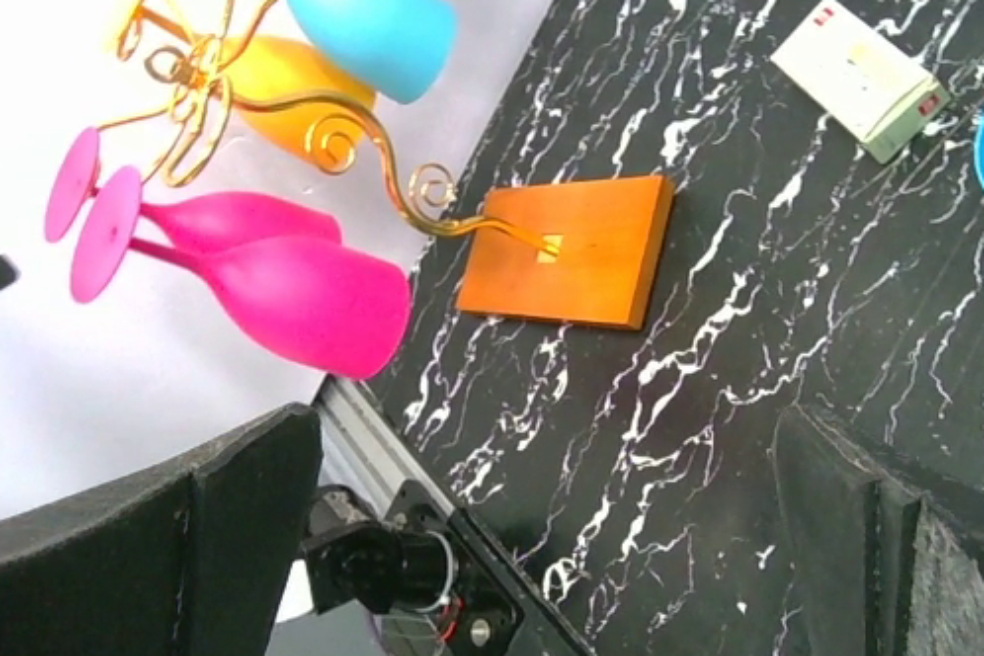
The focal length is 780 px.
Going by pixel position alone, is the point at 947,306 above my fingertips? Yes.
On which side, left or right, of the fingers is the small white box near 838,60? Right.
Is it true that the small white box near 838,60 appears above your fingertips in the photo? Yes.
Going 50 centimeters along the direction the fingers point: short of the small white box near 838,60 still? No.
